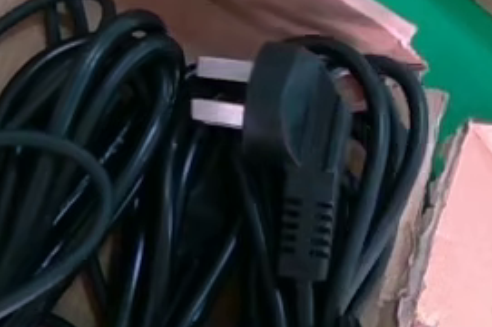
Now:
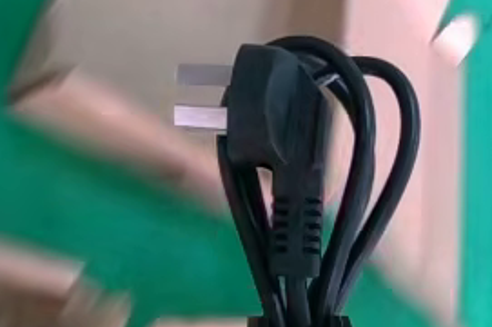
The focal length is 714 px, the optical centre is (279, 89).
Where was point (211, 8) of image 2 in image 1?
out of view
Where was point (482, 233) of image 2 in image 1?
out of view
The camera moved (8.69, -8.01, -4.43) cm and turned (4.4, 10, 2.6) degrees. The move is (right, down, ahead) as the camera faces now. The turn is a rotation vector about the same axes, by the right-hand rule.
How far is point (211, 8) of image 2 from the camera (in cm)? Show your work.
In image 1: out of view, so can't triangulate
Depth by eye ≈ 46.3 cm
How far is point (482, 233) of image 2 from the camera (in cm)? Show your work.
In image 1: out of view, so can't triangulate
Depth by eye ≈ 61.9 cm
